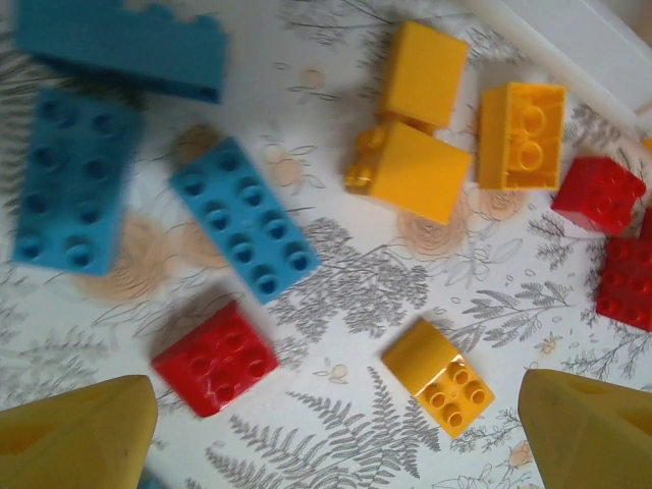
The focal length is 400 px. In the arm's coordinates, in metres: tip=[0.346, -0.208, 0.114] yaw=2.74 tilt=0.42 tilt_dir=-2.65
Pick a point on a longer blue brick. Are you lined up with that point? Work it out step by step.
Longer blue brick: pixel (222, 188)
Where the gripper would land: (278, 293)
Error right in the image ≈ -0.024 m
Error up in the image ≈ 0.049 m
Image right, in the arm's axes = (cos(yaw), sin(yaw)) = (cos(2.74), sin(2.74)) = (-0.920, 0.391)
Image up, in the arm's axes = (-sin(yaw), cos(yaw)) = (-0.391, -0.920)
Move = error right * image right + error up * image up = -0.024 * (-0.920, 0.391) + 0.049 * (-0.391, -0.920) = (0.003, -0.054) m
Target = tip + move = (0.346, -0.208) + (0.003, -0.054) = (0.349, -0.262) m
Distance to move = sqrt(0.003^2 + (-0.054)^2) = 0.054 m
Lined up (within 0.02 m)? 0.054 >= 0.02, so no
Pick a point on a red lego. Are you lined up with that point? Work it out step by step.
Red lego: pixel (222, 357)
Where the gripper would land: (278, 293)
Error right in the image ≈ -0.027 m
Error up in the image ≈ -0.020 m
Image right, in the arm's axes = (cos(yaw), sin(yaw)) = (cos(2.74), sin(2.74)) = (-0.920, 0.391)
Image up, in the arm's axes = (-sin(yaw), cos(yaw)) = (-0.391, -0.920)
Move = error right * image right + error up * image up = -0.027 * (-0.920, 0.391) + (-0.020) * (-0.391, -0.920) = (0.033, 0.008) m
Target = tip + move = (0.346, -0.208) + (0.033, 0.008) = (0.379, -0.200) m
Distance to move = sqrt(0.033^2 + 0.008^2) = 0.034 m
Lined up (within 0.02 m)? 0.034 >= 0.02, so no
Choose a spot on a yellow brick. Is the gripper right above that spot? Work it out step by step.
Yellow brick: pixel (424, 361)
Where the gripper would land: (278, 293)
Error right in the image ≈ 0.069 m
Error up in the image ≈ -0.036 m
Image right, in the arm's axes = (cos(yaw), sin(yaw)) = (cos(2.74), sin(2.74)) = (-0.920, 0.391)
Image up, in the arm's axes = (-sin(yaw), cos(yaw)) = (-0.391, -0.920)
Move = error right * image right + error up * image up = 0.069 * (-0.920, 0.391) + (-0.036) * (-0.391, -0.920) = (-0.049, 0.060) m
Target = tip + move = (0.346, -0.208) + (-0.049, 0.060) = (0.297, -0.148) m
Distance to move = sqrt((-0.049)^2 + 0.060^2) = 0.077 m
Lined up (within 0.02 m)? 0.077 >= 0.02, so no
